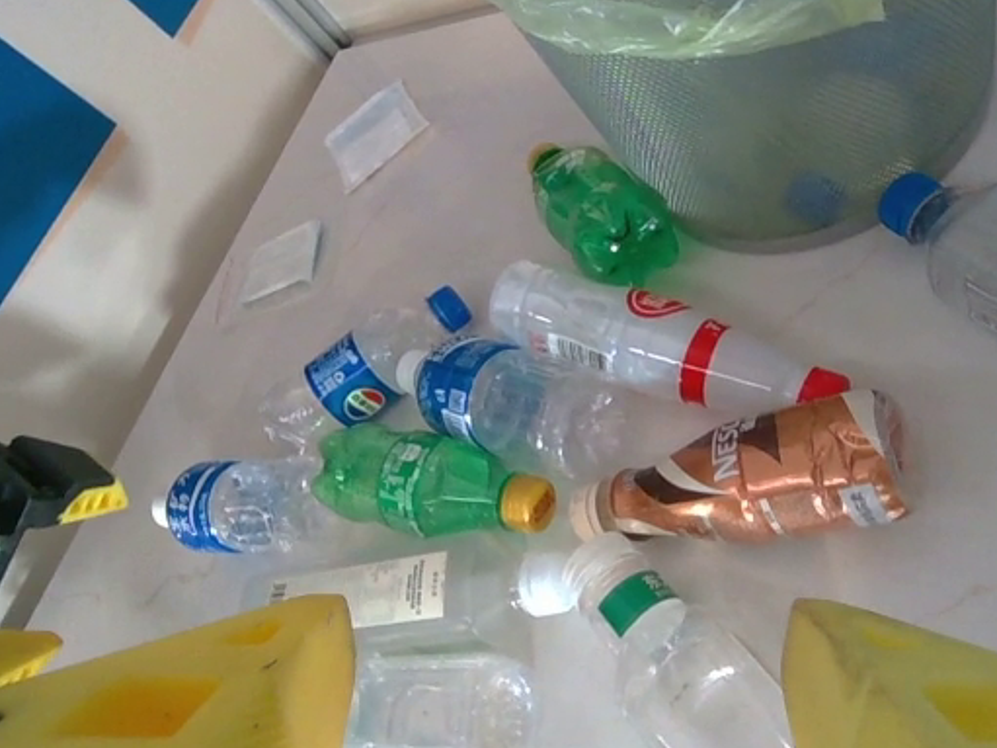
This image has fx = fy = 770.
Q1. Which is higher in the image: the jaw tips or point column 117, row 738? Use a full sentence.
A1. The jaw tips are higher in the image.

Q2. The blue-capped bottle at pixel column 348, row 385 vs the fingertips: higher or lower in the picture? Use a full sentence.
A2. In the picture, the blue-capped bottle at pixel column 348, row 385 appears higher than the fingertips.

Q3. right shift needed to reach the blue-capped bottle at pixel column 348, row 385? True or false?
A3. false

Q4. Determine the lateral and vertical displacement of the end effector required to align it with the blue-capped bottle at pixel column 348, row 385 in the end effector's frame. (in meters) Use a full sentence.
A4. To line the gripper up with the blue-capped bottle at pixel column 348, row 385 in its own frame, it should move 0.143 meters to the left and 0.168 meters down.

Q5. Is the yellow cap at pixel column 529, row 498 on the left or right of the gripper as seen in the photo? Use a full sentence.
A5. Relative to my fingers, the yellow cap at pixel column 529, row 498 is on my left.

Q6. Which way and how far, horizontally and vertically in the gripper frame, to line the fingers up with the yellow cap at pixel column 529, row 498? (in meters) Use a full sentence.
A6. To center the yellow cap at pixel column 529, row 498 on the tool axis, the gripper moves 0.019 meters to the left and 0.170 meters down.

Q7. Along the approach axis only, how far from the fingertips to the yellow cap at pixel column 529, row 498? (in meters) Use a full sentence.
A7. Depth-wise, along the approach, the yellow cap at pixel column 529, row 498 lies in front of the fingers by 0.255 meters.

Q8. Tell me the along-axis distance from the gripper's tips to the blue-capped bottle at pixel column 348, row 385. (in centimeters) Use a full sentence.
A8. The approach-axis offset between the TCP and the blue-capped bottle at pixel column 348, row 385 is 37.2 centimeters.

